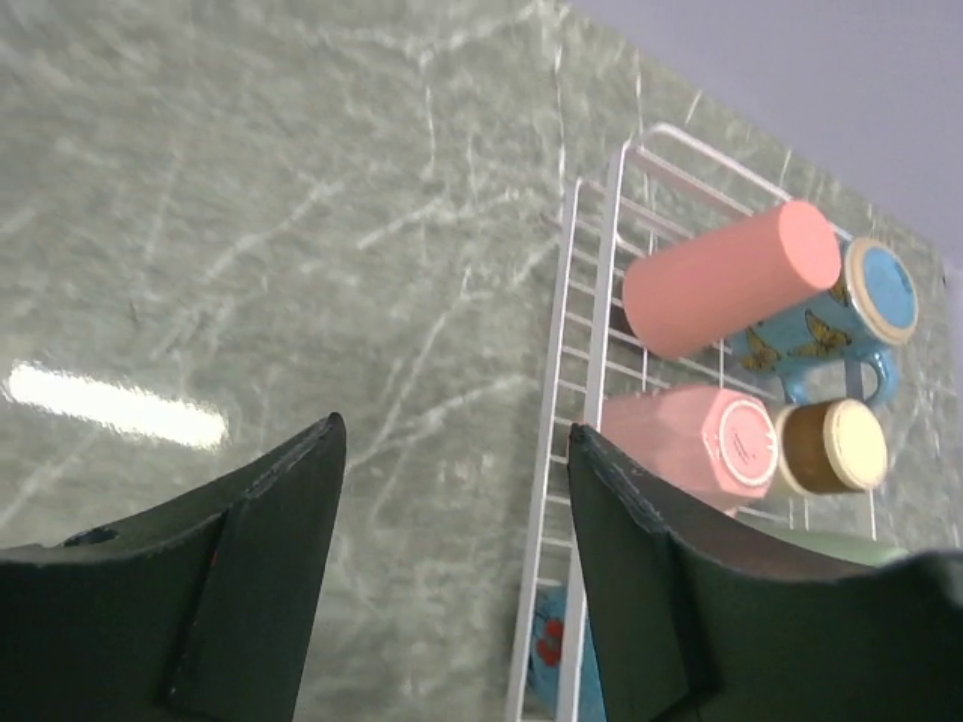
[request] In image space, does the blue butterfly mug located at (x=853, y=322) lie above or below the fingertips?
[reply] Above.
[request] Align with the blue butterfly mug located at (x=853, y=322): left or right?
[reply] Right.
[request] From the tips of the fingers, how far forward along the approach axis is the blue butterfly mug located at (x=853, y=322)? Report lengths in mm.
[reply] Approximately 209 millimeters.
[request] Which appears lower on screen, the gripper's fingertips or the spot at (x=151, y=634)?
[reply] The spot at (x=151, y=634).
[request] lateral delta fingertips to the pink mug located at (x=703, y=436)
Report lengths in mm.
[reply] Right: 123 millimeters.
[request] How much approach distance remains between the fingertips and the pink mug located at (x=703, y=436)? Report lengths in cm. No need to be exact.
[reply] Approximately 9 centimeters.
